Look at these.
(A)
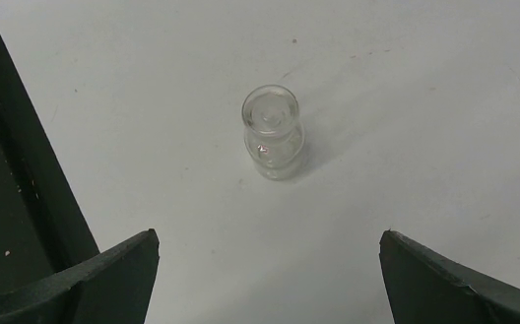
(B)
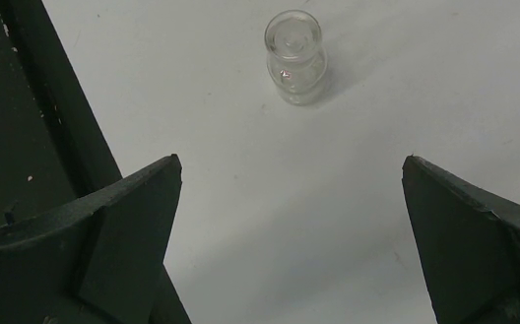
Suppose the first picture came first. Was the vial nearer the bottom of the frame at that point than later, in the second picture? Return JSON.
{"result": "yes"}
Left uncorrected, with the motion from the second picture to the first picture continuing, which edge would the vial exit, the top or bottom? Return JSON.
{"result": "bottom"}
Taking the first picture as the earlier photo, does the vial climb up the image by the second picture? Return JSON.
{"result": "yes"}
